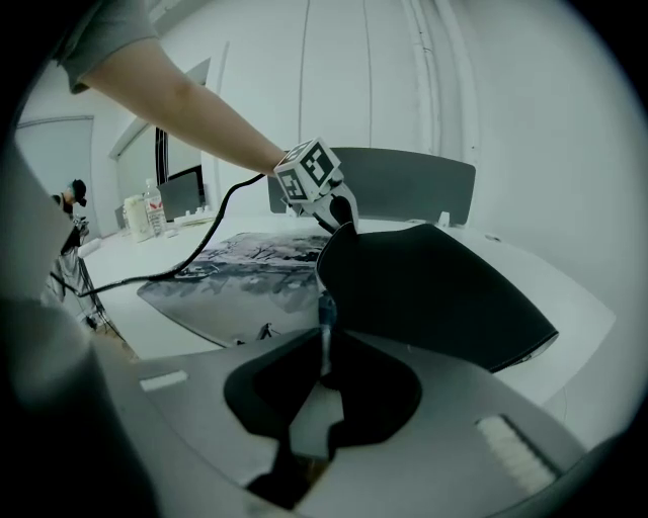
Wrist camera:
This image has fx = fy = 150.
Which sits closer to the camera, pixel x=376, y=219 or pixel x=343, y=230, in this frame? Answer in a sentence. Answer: Pixel x=343, y=230 is nearer.
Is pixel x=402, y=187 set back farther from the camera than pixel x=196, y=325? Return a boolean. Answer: True
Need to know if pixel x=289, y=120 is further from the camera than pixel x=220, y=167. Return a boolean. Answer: False
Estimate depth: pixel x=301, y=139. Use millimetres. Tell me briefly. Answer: 556 millimeters.
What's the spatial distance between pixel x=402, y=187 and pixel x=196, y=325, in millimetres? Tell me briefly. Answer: Roughly 620 millimeters.
